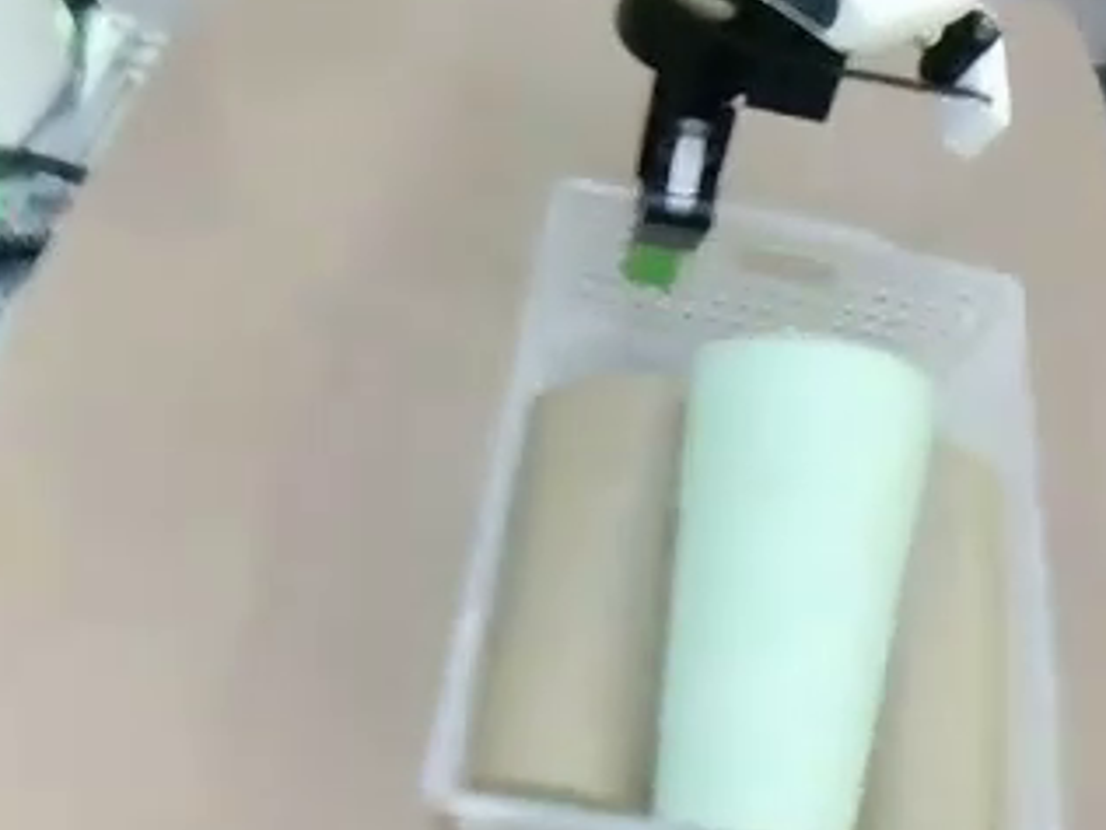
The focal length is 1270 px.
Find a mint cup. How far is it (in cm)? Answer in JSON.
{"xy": [810, 429], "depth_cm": 38.4}
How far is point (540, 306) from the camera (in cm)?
51.5
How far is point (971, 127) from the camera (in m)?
0.43
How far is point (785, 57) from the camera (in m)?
0.41
